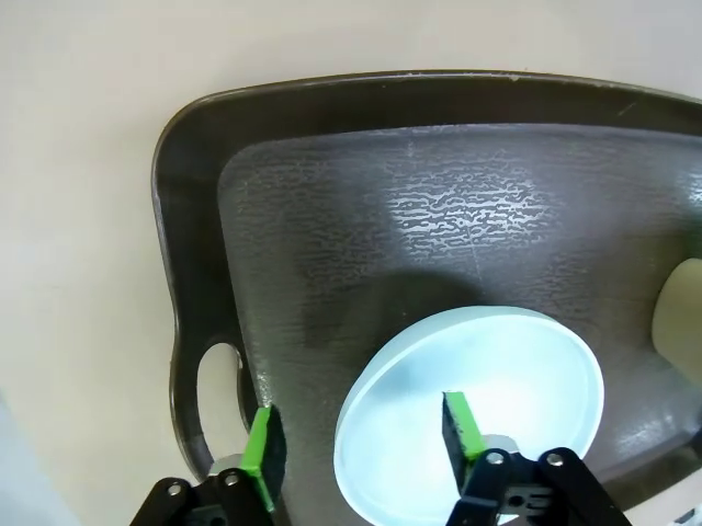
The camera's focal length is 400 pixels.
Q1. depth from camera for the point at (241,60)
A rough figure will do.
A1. Depth: 6 in.

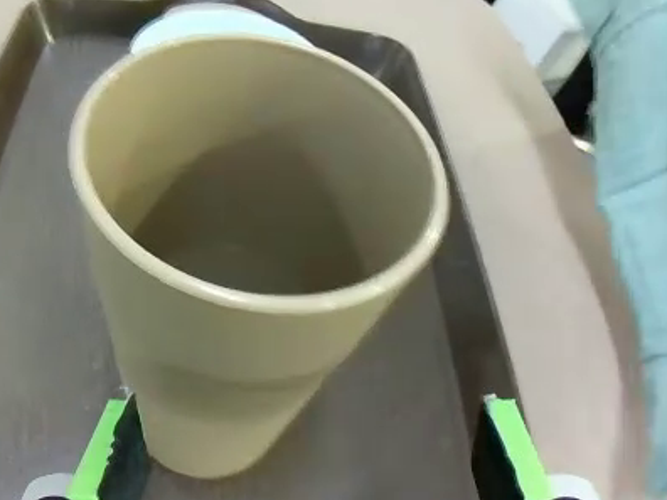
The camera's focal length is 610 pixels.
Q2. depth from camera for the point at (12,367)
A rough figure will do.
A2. Depth: 9 in.

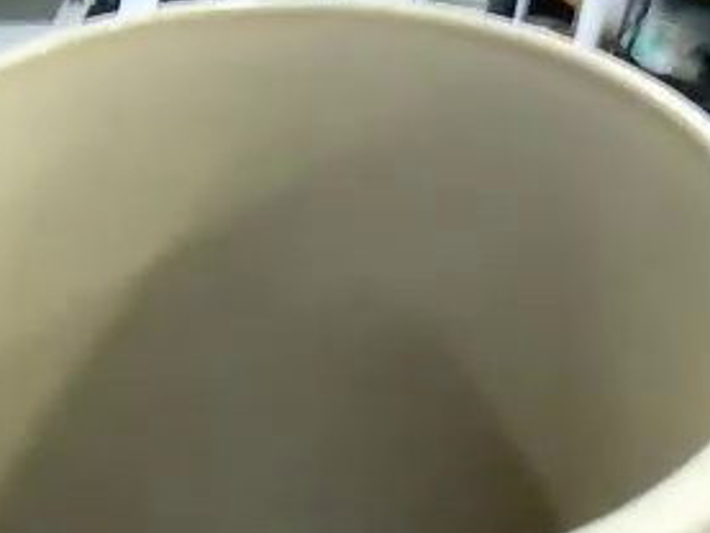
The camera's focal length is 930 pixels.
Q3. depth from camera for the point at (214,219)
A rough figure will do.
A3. Depth: 5 in.

